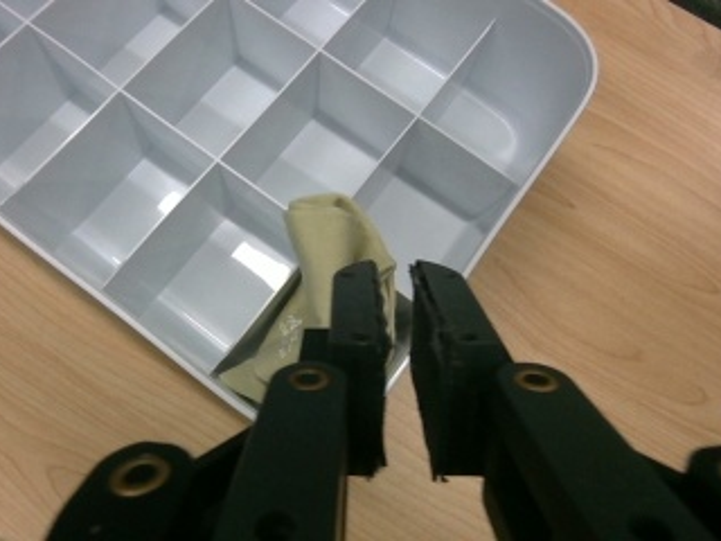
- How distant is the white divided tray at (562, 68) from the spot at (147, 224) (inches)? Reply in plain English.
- The white divided tray at (562, 68) lies at a distance from the spot at (147, 224) of about 9.4 inches.
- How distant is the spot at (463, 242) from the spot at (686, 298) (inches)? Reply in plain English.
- The spot at (463, 242) lies at a distance from the spot at (686, 298) of about 5.4 inches.
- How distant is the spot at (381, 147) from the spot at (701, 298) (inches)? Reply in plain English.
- The spot at (381, 147) lies at a distance from the spot at (701, 298) of about 8.2 inches.
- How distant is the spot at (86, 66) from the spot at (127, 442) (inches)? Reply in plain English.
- The spot at (86, 66) lies at a distance from the spot at (127, 442) of about 7.4 inches.
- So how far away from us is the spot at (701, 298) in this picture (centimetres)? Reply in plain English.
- The z-distance from the camera to the spot at (701, 298) is 29.0 centimetres.
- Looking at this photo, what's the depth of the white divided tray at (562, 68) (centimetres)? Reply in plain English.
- Measured from the camera, the white divided tray at (562, 68) is 25.3 centimetres away.
